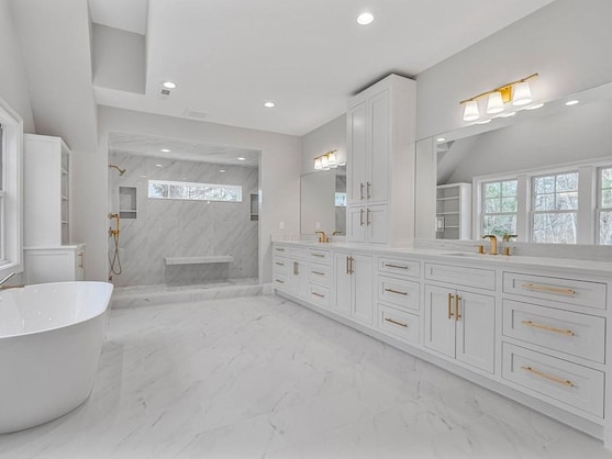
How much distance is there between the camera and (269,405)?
2034 millimetres

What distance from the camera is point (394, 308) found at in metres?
3.00

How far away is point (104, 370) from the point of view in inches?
97.2

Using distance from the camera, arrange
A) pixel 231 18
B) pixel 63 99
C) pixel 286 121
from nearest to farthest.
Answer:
1. pixel 231 18
2. pixel 63 99
3. pixel 286 121

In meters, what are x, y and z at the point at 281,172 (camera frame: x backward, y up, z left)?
(-5.53, 0.96, 0.42)

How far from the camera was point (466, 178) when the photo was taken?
310 centimetres

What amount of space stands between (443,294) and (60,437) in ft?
8.47

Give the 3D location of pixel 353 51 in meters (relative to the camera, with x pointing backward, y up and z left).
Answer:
(-3.02, 1.64, -0.43)

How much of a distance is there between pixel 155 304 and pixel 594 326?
458cm

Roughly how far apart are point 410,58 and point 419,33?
1.31 ft

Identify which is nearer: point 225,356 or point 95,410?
point 95,410

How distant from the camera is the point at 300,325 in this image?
12.2ft

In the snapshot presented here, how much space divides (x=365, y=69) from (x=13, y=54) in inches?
132

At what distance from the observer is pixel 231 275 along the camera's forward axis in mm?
6896

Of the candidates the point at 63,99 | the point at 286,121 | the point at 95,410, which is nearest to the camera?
the point at 95,410

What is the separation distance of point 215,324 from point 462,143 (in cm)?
318

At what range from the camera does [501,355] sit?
217 cm

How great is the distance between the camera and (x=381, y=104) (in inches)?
139

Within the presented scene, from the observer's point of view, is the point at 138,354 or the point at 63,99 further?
the point at 63,99

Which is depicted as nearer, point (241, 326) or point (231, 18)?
point (231, 18)

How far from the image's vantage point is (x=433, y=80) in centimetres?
334

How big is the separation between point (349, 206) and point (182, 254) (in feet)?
12.7

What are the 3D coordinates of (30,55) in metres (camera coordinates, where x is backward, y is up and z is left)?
(-3.14, 1.72, 2.73)
